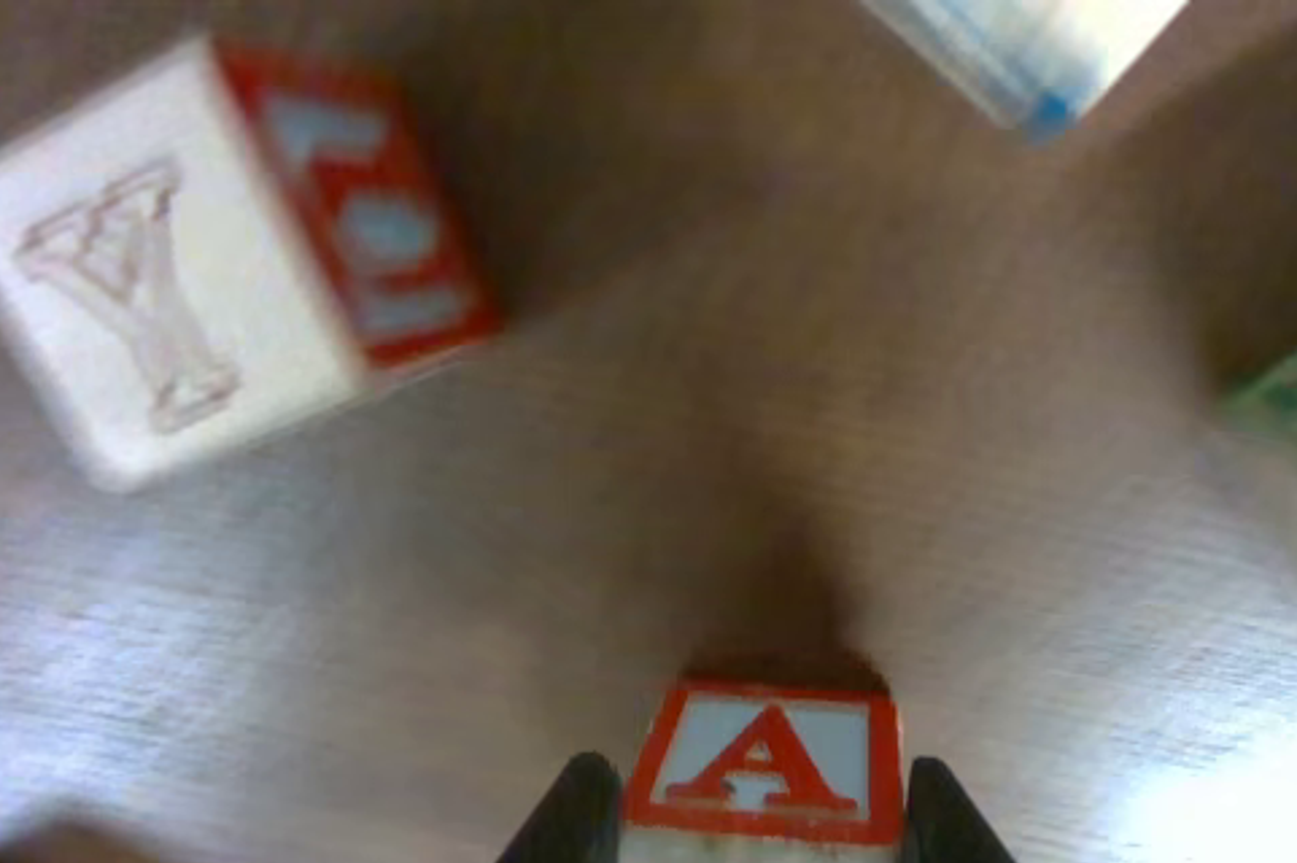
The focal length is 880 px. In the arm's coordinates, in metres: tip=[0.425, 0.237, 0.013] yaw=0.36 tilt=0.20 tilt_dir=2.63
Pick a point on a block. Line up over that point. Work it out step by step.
Block: at (214, 254)
Where the gripper would land: (753, 803)
Gap right in the picture: about -0.045 m
Gap up in the picture: about 0.057 m
Picture right, in the arm's axes = (cos(yaw), sin(yaw)) = (cos(0.36), sin(0.36)) = (0.936, 0.352)
Picture up, in the arm's axes = (-sin(yaw), cos(yaw)) = (-0.352, 0.936)
Move = gap right * picture right + gap up * picture up = -0.045 * (0.936, 0.352) + 0.057 * (-0.352, 0.936) = (-0.062, 0.038) m
New position = tip + move = (0.425, 0.237) + (-0.062, 0.038) = (0.363, 0.275) m
Distance to move = sqrt((-0.062)^2 + 0.038^2) = 0.073 m
Lined up before the move (within 0.02 m)? 0.073 >= 0.02, so no
